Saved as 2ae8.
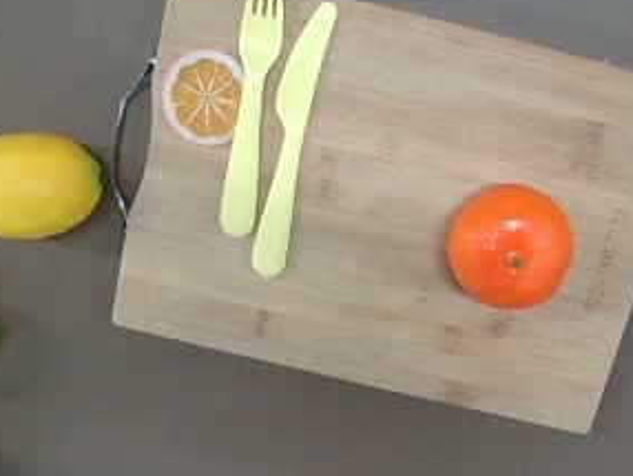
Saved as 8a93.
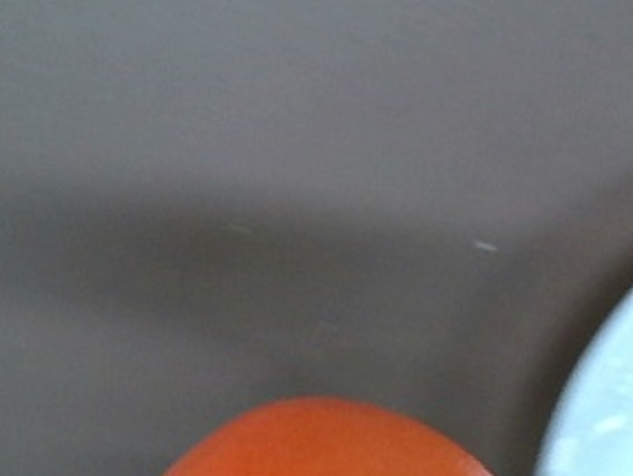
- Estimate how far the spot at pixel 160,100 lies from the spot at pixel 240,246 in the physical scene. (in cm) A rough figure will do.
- 5cm
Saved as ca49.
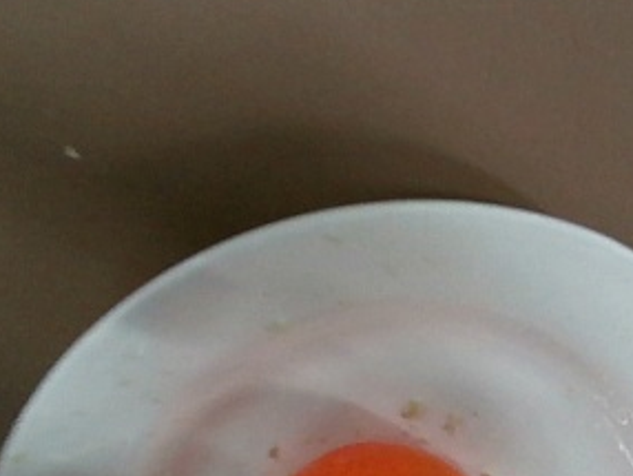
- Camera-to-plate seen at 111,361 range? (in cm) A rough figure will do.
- 22cm
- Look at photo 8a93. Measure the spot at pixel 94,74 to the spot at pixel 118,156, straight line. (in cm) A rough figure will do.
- 2cm
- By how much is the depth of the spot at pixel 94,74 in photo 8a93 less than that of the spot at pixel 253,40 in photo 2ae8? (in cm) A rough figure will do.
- 28cm
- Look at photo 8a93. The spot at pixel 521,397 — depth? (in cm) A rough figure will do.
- 28cm
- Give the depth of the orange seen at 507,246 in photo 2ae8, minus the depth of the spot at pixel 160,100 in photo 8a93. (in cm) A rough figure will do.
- 24cm
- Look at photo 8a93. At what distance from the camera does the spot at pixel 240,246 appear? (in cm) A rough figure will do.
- 25cm
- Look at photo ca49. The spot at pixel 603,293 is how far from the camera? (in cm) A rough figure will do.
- 21cm
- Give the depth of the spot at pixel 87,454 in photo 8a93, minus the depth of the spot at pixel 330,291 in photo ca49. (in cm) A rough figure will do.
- 4cm
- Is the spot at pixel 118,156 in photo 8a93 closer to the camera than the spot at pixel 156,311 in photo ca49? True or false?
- False
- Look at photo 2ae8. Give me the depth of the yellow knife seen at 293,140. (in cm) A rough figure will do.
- 54cm
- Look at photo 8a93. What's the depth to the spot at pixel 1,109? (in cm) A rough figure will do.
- 24cm
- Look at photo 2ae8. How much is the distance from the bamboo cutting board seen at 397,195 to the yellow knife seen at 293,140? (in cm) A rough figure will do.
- 7cm
